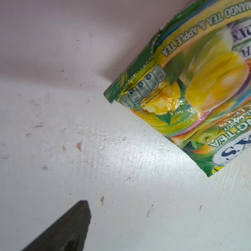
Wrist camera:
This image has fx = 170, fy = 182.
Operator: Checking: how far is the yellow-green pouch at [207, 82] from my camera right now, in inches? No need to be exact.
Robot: 4 inches
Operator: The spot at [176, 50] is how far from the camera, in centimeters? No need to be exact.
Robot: 11 centimeters
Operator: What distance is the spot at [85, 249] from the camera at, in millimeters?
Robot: 224 millimeters
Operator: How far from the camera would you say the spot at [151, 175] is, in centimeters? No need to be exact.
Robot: 19 centimeters
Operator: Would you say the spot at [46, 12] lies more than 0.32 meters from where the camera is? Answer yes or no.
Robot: no
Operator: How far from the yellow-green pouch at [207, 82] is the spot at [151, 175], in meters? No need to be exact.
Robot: 0.12 meters
